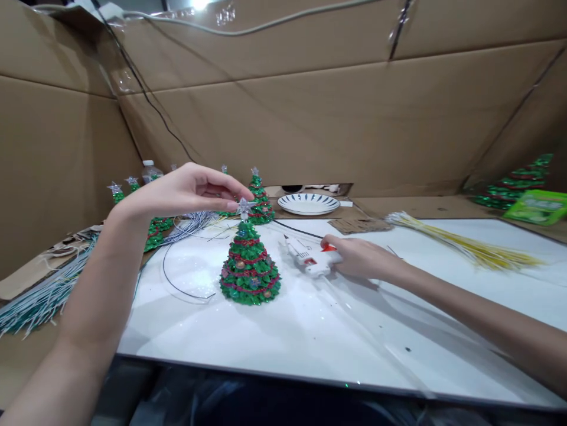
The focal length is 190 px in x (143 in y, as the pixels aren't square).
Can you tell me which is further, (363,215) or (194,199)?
(363,215)

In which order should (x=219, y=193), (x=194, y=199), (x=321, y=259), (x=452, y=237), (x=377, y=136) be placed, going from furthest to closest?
1. (x=377, y=136)
2. (x=452, y=237)
3. (x=321, y=259)
4. (x=219, y=193)
5. (x=194, y=199)

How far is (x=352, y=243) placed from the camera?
333 mm

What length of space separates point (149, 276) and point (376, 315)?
0.374m

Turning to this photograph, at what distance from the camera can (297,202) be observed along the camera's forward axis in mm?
647

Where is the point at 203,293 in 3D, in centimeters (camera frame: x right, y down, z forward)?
(-13.1, 17.9, 28.2)

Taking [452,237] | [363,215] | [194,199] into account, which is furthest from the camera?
[363,215]

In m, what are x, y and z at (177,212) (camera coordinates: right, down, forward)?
(-0.101, -0.001, 0.160)

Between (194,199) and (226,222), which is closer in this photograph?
(194,199)

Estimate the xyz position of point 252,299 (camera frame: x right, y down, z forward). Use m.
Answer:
(-0.046, 0.171, 0.271)

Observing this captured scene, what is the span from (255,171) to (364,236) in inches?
12.73

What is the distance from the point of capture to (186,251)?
38.1 centimetres

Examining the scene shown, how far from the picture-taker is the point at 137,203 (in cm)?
14.1

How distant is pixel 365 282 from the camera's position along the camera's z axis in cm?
34.7

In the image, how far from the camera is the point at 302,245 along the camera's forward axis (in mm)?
376

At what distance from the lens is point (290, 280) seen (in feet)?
1.095

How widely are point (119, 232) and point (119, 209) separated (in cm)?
3.1

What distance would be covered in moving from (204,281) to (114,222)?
0.744 feet

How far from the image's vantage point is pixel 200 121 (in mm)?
536

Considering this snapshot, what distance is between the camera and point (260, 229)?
498 mm

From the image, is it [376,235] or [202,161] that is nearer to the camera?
[376,235]

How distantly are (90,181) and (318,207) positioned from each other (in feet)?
2.078

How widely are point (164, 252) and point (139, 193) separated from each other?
29.9 cm
